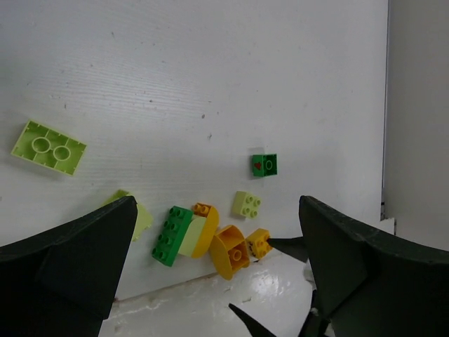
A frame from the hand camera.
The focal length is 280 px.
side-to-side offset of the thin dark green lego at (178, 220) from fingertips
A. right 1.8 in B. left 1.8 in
B. left 1.8 in
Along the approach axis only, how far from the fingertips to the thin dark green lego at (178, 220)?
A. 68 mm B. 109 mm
A. 68 mm
